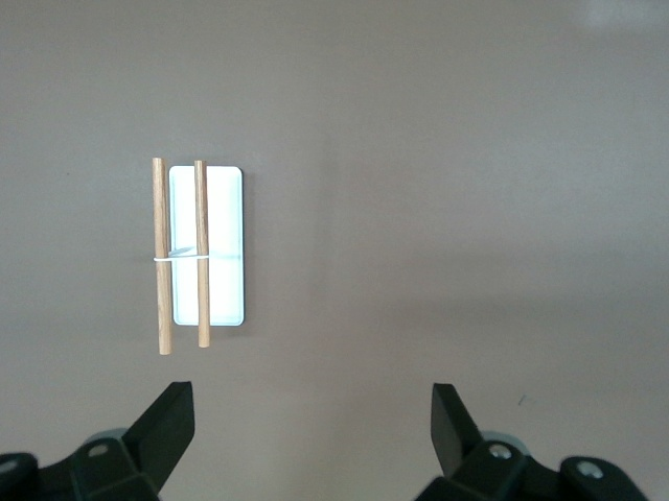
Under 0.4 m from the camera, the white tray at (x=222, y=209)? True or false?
False.

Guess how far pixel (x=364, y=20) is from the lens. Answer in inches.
23.3 in.

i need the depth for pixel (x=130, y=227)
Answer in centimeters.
61.4 cm.

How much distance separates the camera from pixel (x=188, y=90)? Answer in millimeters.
596 mm.

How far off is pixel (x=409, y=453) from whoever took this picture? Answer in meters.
0.661 m.

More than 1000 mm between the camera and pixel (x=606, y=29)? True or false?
False.

